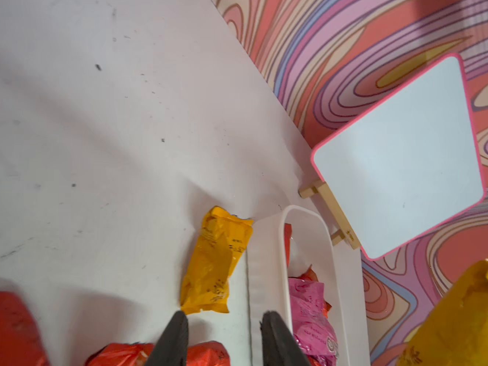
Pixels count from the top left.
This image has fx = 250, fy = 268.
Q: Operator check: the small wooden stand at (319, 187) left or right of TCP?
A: Right.
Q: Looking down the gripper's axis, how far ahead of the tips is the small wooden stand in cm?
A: 35.6 centimeters.
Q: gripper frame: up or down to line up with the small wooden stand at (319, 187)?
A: Down.
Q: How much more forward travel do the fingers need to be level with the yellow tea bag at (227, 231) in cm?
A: 13.6 centimeters.
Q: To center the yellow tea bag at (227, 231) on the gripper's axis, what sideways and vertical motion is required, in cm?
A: Right 0.3 centimeters / down 5.9 centimeters.
